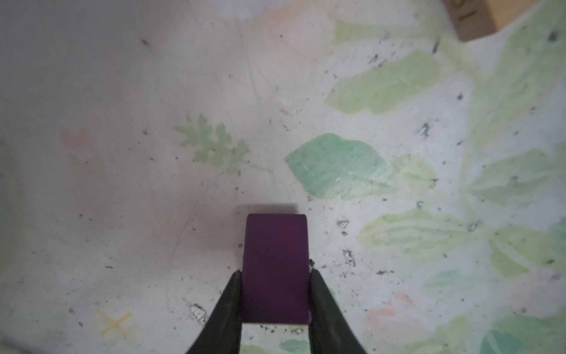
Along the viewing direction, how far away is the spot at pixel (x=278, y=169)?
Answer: 9.6 centimetres
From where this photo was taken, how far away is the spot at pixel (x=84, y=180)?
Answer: 10.2 centimetres
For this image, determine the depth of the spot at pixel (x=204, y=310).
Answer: 12.7 centimetres
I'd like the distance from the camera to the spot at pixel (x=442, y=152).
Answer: 9.1 centimetres
